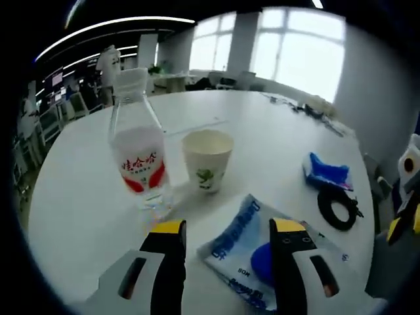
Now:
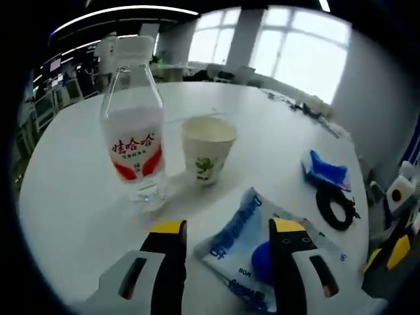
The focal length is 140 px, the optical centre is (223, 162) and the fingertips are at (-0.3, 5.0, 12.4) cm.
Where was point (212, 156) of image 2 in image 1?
[211, 167]
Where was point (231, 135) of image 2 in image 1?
[229, 146]
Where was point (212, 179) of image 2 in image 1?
[214, 187]
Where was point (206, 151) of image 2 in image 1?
[205, 163]
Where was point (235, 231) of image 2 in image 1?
[235, 235]
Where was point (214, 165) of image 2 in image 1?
[214, 175]
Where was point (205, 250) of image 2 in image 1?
[207, 252]
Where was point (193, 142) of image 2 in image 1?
[193, 155]
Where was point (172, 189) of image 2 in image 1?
[177, 198]
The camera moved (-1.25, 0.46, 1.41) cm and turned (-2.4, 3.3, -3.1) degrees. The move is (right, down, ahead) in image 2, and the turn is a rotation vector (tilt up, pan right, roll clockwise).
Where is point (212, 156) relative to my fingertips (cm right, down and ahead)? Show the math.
Match in image 1: (211, 167)
Lens distortion: small
Corrected for the turn = (211, 167) rotated by (2.4, -3.3, 3.1) degrees = (203, 160)
Disparity in x = 203 - 212 = -9 px, too small to triangulate
Depth by eye ≈ 16.2 cm
Right of the camera = (x - centre x) * depth / focal length = (212 - 223) * 16.2 / 140 = -1.3 cm
Down from the camera = (y - centre y) * depth / focal length = (156 - 162) * 16.2 / 140 = -0.7 cm
Offset = (right, down, depth) - fingertips = (-1.3, -0.7, 16.2) - (-0.3, 5.0, 12.4) = (-1.0, -5.7, 3.8) cm
Would closing now pinch that exact spot? no
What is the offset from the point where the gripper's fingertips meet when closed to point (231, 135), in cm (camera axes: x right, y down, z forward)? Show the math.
Match in image 1: (229, 146)
Lens distortion: small
Corrected for the turn = (229, 146) rotated by (2.4, -3.3, 3.1) degrees = (222, 140)
Disparity in x = 222 - 231 = -9 px, too small to triangulate
Depth by eye ≈ 17.8 cm
Right of the camera = (x - centre x) * depth / focal length = (231 - 223) * 17.8 / 140 = 1.0 cm
Down from the camera = (y - centre y) * depth / focal length = (135 - 162) * 17.8 / 140 = -3.4 cm
Offset = (right, down, depth) - fingertips = (1.0, -3.4, 17.8) - (-0.3, 5.0, 12.4) = (1.3, -8.4, 5.4) cm
Would closing now pinch that exact spot? no
